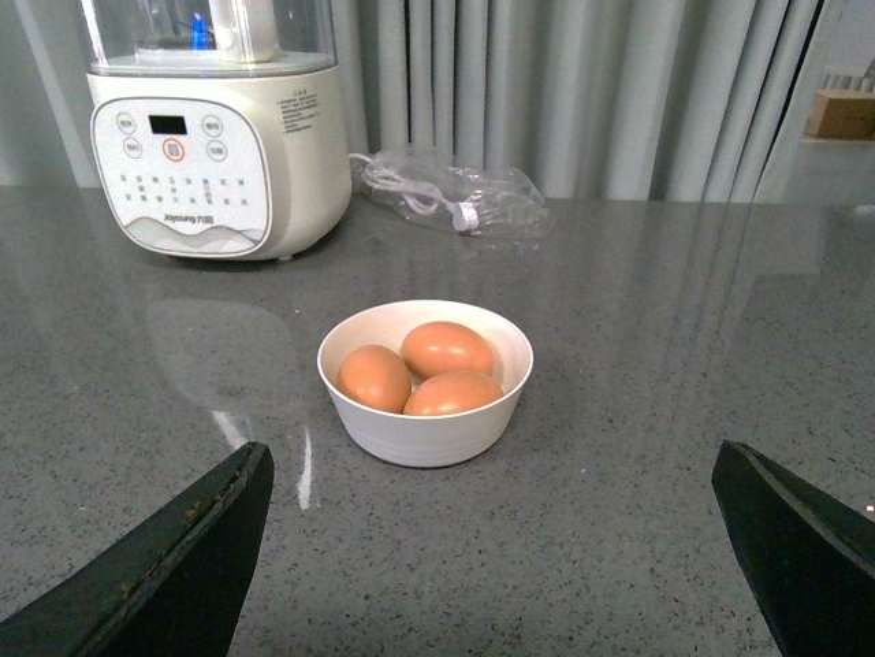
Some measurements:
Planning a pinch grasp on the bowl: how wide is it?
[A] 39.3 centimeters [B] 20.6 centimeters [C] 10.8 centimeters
[C] 10.8 centimeters
